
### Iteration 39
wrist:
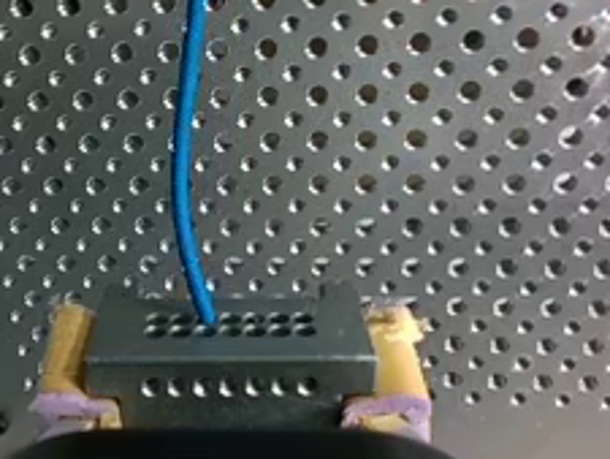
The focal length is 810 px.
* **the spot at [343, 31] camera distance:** 318 mm
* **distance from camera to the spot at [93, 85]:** 328 mm
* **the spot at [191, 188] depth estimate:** 353 mm
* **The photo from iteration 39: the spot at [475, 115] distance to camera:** 333 mm

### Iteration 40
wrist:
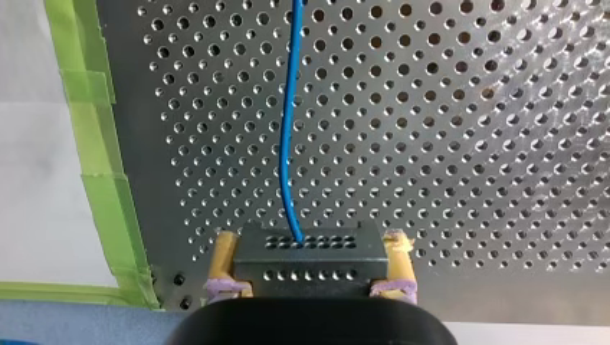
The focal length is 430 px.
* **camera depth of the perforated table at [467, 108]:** 318 mm

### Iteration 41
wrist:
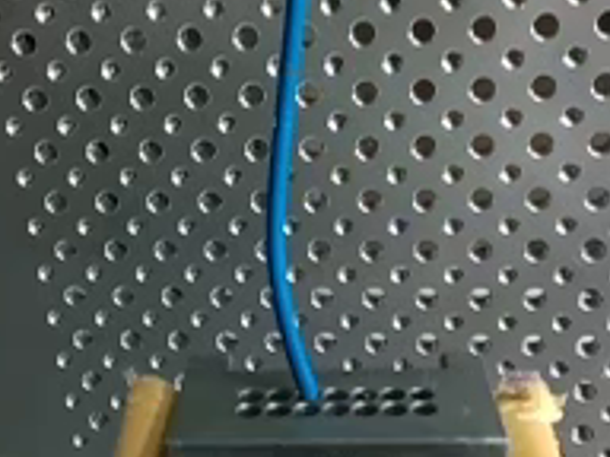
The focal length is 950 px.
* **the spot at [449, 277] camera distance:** 352 mm
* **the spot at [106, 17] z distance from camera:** 325 mm
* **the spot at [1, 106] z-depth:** 343 mm

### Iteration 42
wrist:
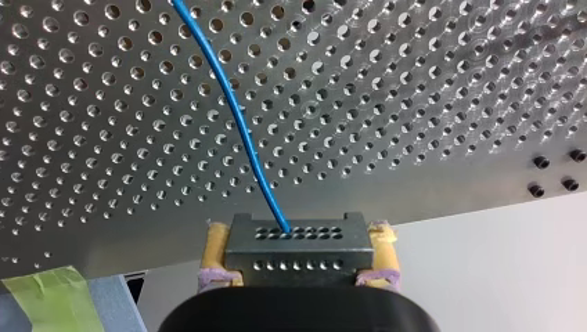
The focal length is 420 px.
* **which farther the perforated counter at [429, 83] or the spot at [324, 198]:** the spot at [324, 198]
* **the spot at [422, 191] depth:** 350 mm
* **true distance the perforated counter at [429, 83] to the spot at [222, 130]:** 152 mm
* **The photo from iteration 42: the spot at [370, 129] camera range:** 311 mm

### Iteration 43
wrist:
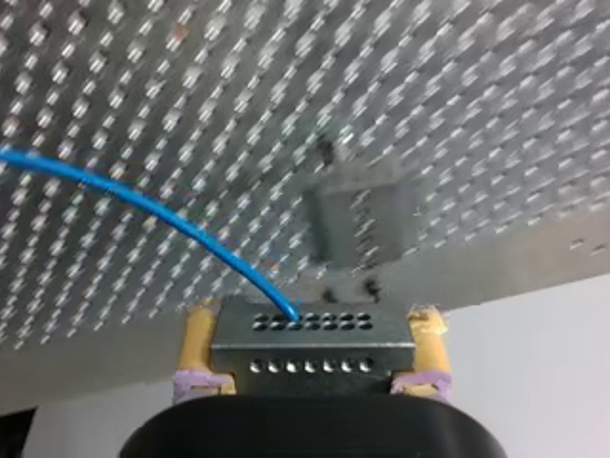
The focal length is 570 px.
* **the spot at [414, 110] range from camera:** 314 mm

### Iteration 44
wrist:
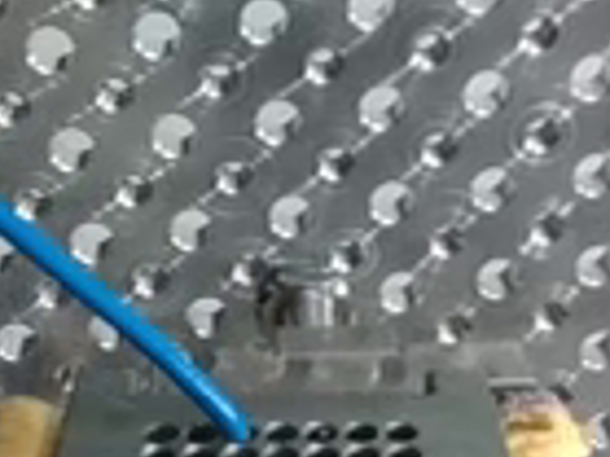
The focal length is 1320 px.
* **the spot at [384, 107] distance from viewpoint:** 252 mm
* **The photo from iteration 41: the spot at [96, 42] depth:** 327 mm
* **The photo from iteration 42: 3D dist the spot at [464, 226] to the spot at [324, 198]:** 668 mm
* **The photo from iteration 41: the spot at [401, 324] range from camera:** 362 mm
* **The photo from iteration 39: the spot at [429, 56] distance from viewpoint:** 321 mm
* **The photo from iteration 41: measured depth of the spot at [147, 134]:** 342 mm
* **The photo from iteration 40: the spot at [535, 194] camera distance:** 341 mm
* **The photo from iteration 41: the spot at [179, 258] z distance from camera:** 362 mm
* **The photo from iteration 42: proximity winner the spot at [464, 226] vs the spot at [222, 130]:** the spot at [222, 130]
